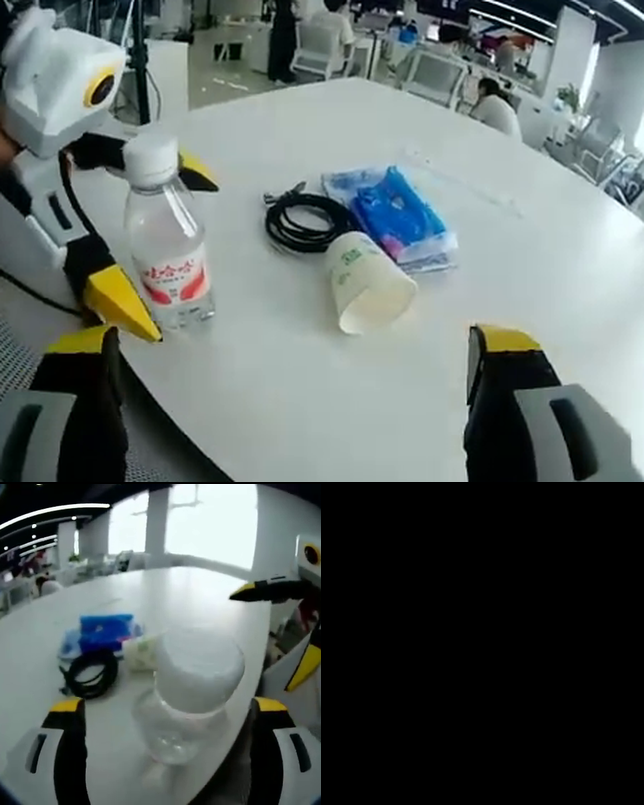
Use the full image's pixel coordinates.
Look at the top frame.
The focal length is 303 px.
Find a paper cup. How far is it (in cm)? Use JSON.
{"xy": [364, 281], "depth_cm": 23.5}
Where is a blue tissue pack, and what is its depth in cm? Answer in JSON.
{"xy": [392, 214], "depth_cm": 36.6}
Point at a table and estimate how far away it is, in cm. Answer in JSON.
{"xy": [431, 406], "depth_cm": 19.5}
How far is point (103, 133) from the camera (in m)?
0.200
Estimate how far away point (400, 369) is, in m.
0.228
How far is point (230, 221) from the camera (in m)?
0.372
